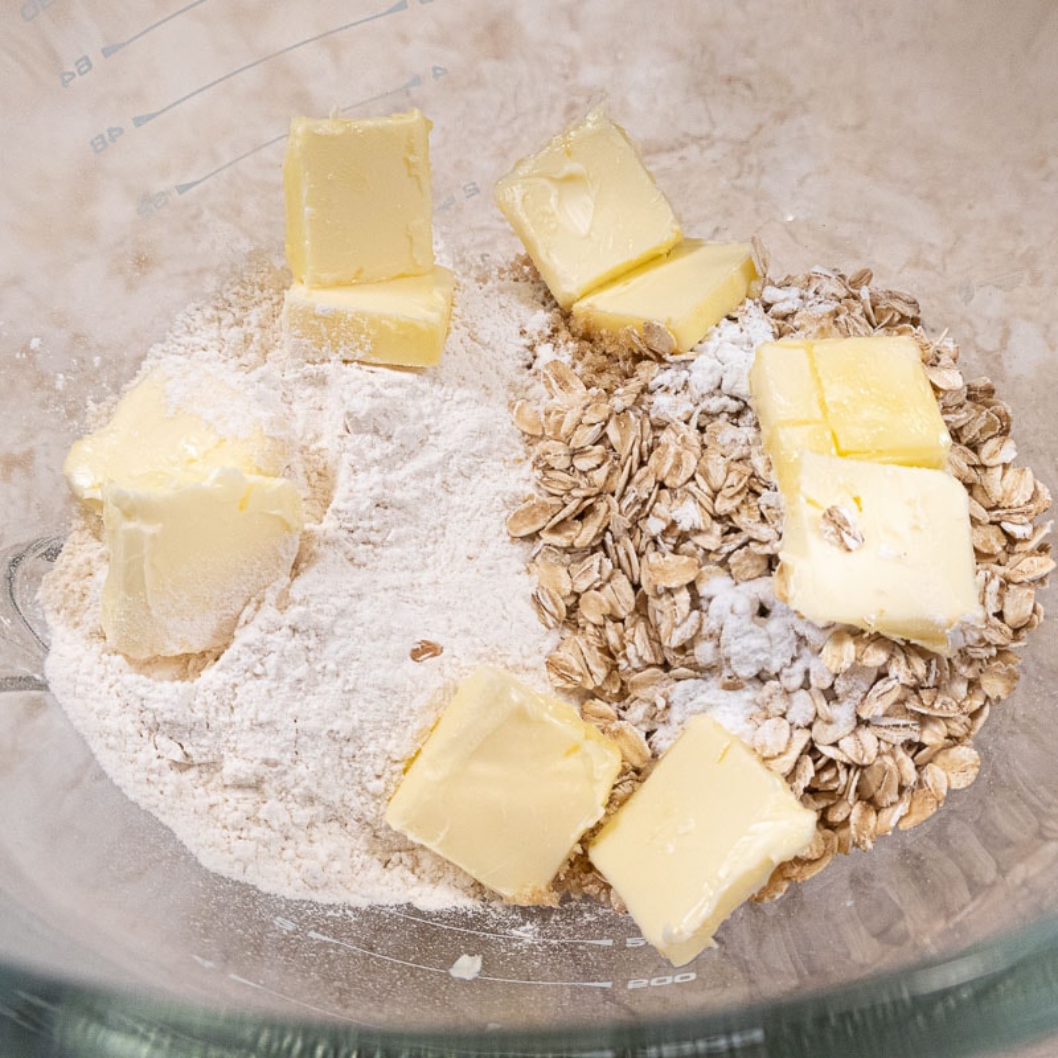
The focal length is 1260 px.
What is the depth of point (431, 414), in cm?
24.2
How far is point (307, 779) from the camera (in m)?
0.22
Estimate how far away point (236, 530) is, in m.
0.22
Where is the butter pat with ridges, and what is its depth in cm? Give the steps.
Location: (698, 840)
Opposite edges: (642, 931), (753, 754)
Size in pixels = sqrt((753 - 642)**2 + (931 - 754)**2) = 209 px
Actual size ~ 3.6 cm
Distance = focal length * actual size / size in pixels = 1260 * 3.6 / 209 = 21.7 cm
